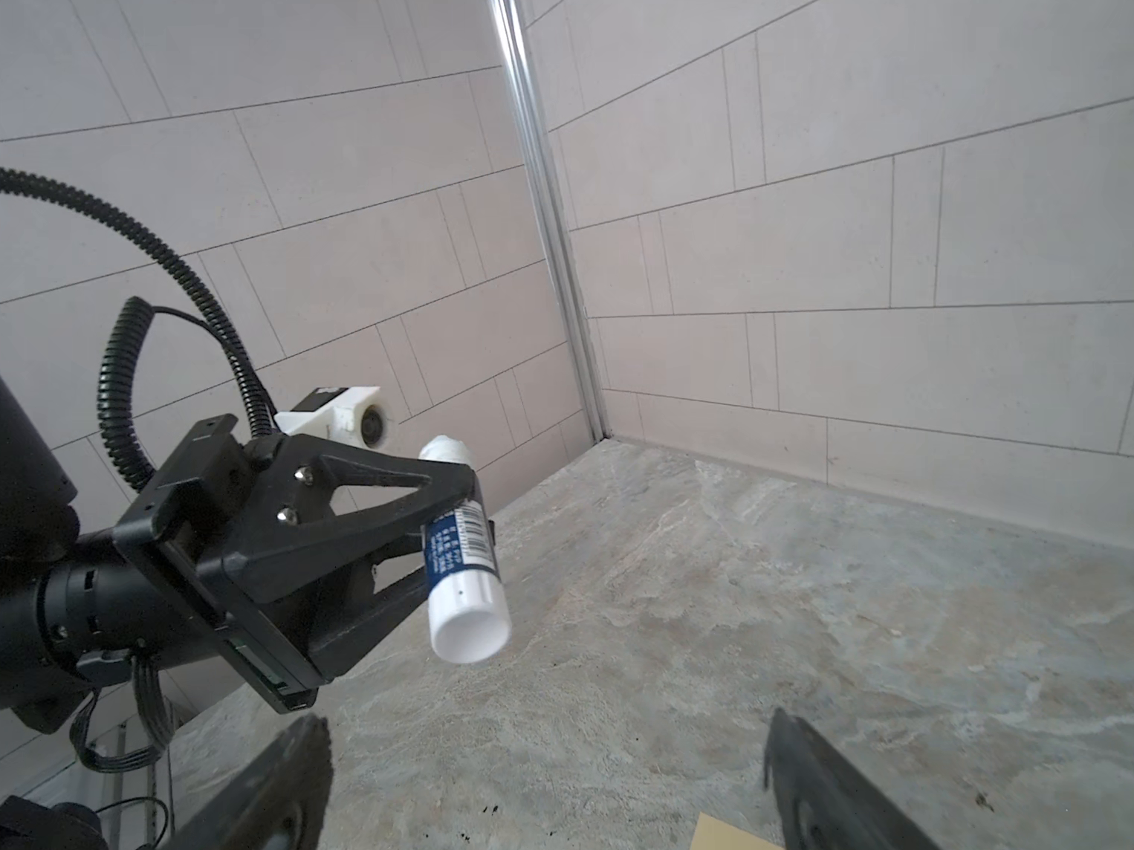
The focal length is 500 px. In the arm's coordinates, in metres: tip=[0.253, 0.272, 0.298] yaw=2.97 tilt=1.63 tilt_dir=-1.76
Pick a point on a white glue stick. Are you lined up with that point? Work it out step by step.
White glue stick: pixel (465, 591)
Where the gripper would land if lowered straight down: below the picture
Error right in the picture ~ -0.026 m
Error up in the picture ~ 0.060 m
Picture right, in the arm's axes = (cos(yaw), sin(yaw)) = (cos(2.97), sin(2.97)) = (-0.985, 0.171)
Picture up, in the arm's axes = (-sin(yaw), cos(yaw)) = (-0.171, -0.985)
Move = error right * picture right + error up * picture up = -0.026 * (-0.985, 0.171) + 0.060 * (-0.171, -0.985) = (0.015, -0.064) m
New position = tip + move = (0.253, 0.272) + (0.015, -0.064) = (0.268, 0.208) m
Length of the move = sqrt(0.015**2 + (-0.064)**2) = 0.066 m
Lined up (within 0.02 m)? 0.066 >= 0.02, so no
